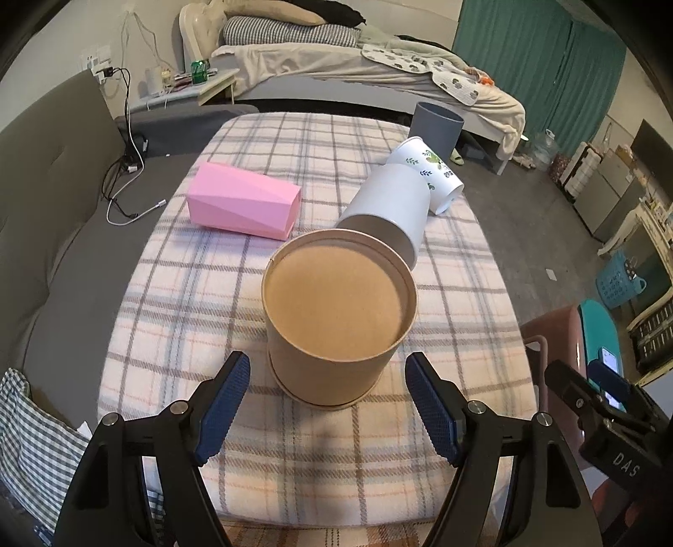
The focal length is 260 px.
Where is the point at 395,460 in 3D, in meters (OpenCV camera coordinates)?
(0.048, 0.119, 0.146)

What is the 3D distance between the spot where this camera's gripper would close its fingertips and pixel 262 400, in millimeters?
70

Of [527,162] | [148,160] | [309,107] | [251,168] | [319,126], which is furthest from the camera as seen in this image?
[527,162]

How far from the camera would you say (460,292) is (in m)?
0.23

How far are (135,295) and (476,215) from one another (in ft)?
4.53

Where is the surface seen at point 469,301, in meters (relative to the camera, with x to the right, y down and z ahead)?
(0.139, 0.012, 0.224)

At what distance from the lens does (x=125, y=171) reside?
0.61 metres

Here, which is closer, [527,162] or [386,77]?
[386,77]

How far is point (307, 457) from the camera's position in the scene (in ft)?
0.48

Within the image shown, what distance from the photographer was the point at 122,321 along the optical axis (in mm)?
179

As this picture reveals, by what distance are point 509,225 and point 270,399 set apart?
1485 millimetres

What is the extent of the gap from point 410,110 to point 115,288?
158.1 centimetres

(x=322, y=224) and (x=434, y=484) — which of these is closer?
(x=434, y=484)

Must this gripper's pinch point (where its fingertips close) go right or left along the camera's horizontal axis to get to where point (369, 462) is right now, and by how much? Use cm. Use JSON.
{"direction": "right", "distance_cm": 3.0}

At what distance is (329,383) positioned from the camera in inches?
4.76

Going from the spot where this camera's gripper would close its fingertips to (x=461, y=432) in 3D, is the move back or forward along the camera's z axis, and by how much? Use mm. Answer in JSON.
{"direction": "back", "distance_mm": 69}

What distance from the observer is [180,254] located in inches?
8.80

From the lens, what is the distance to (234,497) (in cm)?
12.2

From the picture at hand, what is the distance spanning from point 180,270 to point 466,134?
7.120ft

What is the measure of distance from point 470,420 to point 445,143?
33.9 centimetres

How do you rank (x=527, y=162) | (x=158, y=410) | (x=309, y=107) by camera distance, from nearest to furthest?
(x=158, y=410) < (x=309, y=107) < (x=527, y=162)

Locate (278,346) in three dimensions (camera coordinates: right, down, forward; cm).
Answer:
(-2.3, 2.7, 11.8)

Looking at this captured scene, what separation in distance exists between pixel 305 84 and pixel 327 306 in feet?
4.86

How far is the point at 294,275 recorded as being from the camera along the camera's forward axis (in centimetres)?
12.5

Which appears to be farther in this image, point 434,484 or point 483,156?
point 483,156

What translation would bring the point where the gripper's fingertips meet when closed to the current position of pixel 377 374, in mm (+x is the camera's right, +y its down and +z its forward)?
(28, 13, 6)

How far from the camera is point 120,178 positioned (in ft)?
1.97
